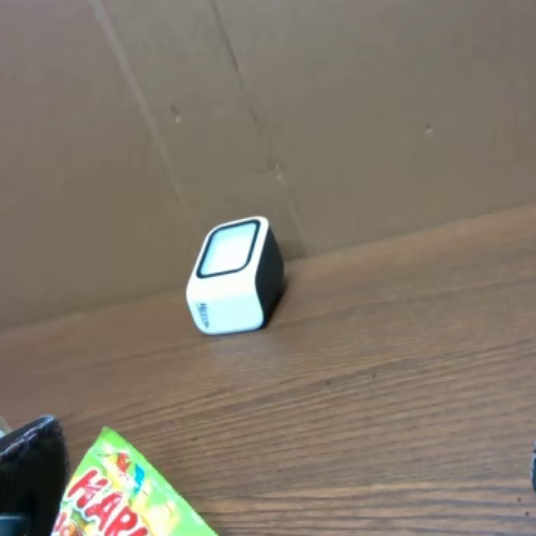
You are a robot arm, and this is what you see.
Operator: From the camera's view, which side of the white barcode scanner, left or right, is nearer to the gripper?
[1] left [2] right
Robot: 2
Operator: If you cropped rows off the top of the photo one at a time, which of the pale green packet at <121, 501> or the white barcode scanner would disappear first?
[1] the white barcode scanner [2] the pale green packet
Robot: 1
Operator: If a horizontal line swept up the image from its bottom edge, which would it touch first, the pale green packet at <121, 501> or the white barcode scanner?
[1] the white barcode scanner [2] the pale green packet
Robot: 2
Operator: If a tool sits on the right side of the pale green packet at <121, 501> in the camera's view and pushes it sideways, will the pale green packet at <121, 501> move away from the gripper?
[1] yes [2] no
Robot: 1
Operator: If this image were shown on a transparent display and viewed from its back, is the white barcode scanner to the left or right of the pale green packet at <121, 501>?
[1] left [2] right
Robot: 1
